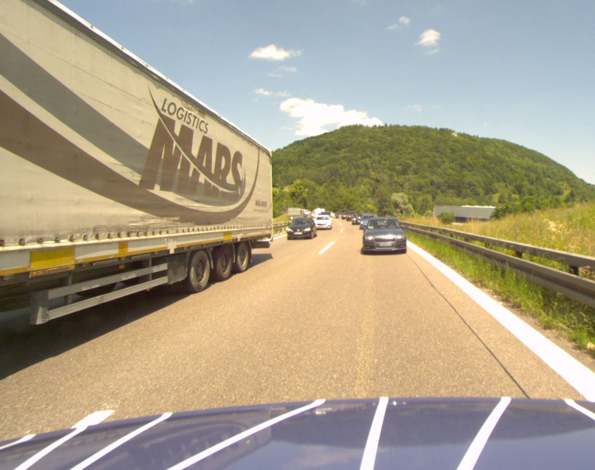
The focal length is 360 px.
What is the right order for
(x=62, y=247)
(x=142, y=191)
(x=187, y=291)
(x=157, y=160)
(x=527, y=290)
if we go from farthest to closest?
(x=187, y=291) → (x=157, y=160) → (x=142, y=191) → (x=527, y=290) → (x=62, y=247)

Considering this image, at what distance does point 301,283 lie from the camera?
9196 mm

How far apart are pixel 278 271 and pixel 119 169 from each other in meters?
6.25

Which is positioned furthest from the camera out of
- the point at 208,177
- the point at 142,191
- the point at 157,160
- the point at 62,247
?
the point at 208,177

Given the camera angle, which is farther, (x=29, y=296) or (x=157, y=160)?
(x=157, y=160)

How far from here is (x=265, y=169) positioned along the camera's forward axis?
42.5 feet

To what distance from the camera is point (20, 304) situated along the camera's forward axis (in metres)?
5.24

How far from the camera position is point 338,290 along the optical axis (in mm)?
7992

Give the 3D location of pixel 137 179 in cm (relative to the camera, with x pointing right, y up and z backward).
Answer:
(-231, 85, -621)

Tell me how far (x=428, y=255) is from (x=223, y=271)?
744 centimetres

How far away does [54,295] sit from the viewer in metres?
5.04

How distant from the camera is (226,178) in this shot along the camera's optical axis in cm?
949

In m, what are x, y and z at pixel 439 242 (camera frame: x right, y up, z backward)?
(4.73, -0.28, -11.24)

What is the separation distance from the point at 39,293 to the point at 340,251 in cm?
1252

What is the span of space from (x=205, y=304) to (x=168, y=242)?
154 centimetres

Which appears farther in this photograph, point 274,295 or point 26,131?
point 274,295

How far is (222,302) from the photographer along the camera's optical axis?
25.7 ft

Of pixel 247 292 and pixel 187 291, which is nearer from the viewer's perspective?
pixel 187 291

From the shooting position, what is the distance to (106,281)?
6.65 meters

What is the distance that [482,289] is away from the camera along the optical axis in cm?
664

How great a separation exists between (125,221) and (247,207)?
521cm

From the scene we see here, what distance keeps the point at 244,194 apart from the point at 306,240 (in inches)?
544

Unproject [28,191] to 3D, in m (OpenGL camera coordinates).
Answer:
(-2.65, 0.47, -4.49)
